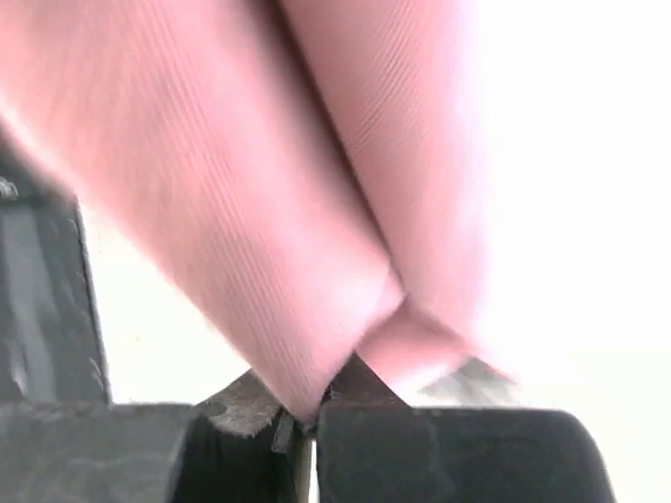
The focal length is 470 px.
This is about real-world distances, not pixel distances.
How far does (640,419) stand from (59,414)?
0.405 metres

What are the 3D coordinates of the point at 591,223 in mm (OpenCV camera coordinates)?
(197, -22, 361)

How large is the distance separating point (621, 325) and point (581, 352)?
0.037m

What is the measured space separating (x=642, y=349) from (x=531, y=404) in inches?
3.65

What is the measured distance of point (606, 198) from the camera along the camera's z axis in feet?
1.192

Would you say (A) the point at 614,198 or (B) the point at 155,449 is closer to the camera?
(B) the point at 155,449

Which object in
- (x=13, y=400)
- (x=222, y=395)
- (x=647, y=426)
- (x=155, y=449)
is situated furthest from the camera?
(x=13, y=400)

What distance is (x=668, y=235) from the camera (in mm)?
360

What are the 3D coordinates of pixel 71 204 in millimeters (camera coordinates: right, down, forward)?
(-227, -41, 403)

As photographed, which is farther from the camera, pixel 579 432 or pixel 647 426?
pixel 647 426

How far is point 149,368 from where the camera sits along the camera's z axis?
1.233 feet

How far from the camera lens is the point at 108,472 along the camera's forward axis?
0.031 meters

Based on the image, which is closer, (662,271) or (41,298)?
(662,271)

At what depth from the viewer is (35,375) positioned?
379mm

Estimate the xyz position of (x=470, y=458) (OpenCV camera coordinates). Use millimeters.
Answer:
(9, 14, 31)

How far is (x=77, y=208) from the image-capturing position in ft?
1.327

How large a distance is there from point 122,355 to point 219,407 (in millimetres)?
347

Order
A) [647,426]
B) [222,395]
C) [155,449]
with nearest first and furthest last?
1. [155,449]
2. [222,395]
3. [647,426]

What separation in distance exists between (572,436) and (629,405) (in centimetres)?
38.0

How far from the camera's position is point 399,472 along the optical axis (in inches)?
1.20

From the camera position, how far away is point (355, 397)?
8.0 centimetres

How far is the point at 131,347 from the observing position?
0.380 metres

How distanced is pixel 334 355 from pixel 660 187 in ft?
1.233
